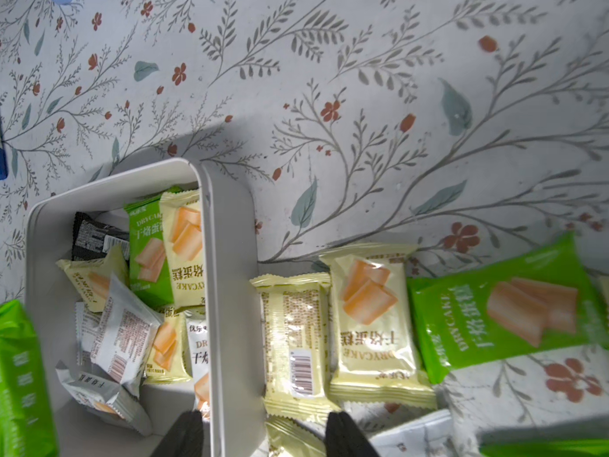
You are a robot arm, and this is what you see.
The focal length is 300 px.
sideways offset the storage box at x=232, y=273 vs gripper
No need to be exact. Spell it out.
left two centimetres
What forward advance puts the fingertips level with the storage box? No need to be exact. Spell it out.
ten centimetres
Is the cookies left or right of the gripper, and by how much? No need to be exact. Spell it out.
right six centimetres
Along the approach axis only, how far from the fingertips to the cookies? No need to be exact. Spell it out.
seven centimetres
